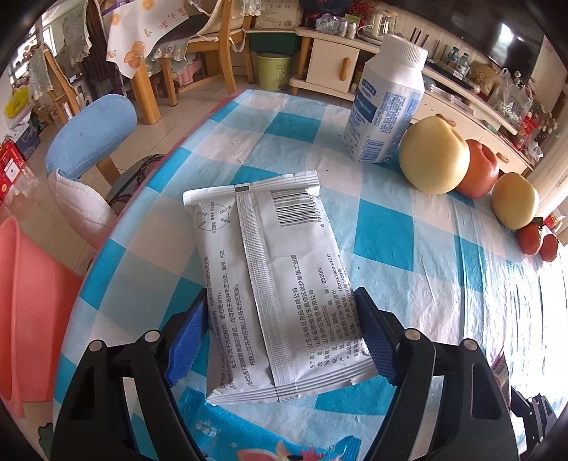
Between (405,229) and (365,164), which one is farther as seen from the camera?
(365,164)

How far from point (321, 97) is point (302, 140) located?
1150mm

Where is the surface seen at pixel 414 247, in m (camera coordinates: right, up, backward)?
(0.111, -0.012, -0.164)

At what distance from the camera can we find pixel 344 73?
0.89 meters

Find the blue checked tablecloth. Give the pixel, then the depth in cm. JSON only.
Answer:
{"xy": [408, 270], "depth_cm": 15.4}

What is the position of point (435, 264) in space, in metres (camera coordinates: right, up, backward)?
(0.132, -0.026, -0.157)

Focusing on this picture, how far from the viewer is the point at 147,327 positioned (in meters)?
0.12

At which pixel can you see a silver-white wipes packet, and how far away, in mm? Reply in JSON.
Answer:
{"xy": [270, 284], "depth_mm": 103}

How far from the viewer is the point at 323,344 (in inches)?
3.63

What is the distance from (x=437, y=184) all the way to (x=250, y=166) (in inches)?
7.18

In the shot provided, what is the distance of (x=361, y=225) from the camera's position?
0.558 feet

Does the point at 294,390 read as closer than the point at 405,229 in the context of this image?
Yes

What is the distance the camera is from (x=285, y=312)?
3.84 inches

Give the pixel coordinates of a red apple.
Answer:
[479,170]

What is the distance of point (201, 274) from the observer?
0.14 meters

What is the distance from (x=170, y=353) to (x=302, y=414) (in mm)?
94

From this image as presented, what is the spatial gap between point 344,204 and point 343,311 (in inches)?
4.08

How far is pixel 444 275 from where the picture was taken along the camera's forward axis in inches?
6.01

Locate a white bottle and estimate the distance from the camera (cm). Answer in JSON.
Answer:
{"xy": [387, 103], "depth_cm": 14.2}

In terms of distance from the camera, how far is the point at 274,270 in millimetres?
107

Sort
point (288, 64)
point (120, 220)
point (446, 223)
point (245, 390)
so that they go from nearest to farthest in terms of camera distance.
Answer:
point (245, 390)
point (120, 220)
point (446, 223)
point (288, 64)

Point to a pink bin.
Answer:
(28, 301)
